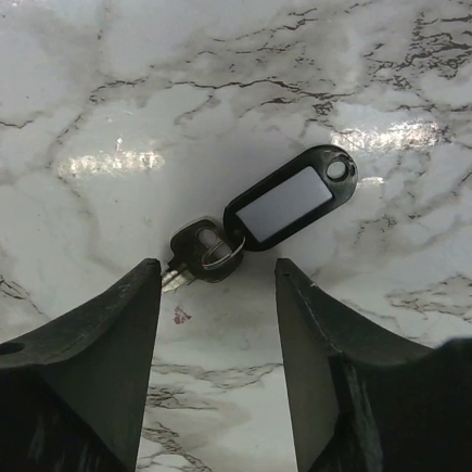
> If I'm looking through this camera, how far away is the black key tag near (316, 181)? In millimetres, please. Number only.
140
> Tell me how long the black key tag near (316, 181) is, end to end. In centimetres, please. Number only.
4.8
